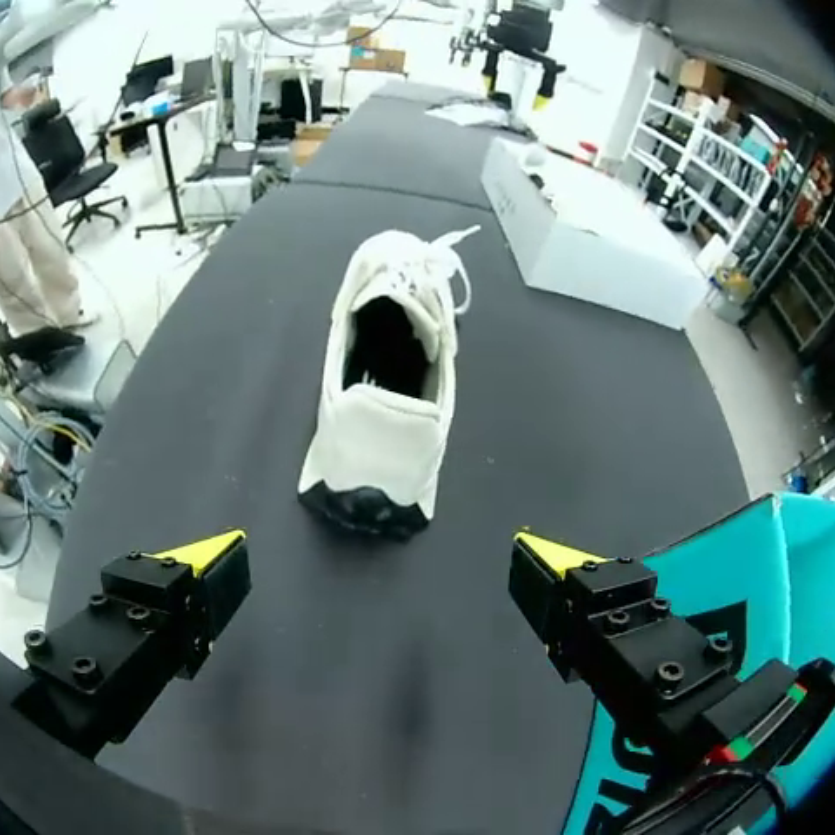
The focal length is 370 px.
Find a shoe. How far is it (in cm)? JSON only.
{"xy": [388, 378], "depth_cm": 25.1}
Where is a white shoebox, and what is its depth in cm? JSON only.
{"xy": [585, 242], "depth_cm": 34.6}
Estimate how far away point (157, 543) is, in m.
0.211
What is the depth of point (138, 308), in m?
1.363
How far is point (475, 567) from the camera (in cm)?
22.7
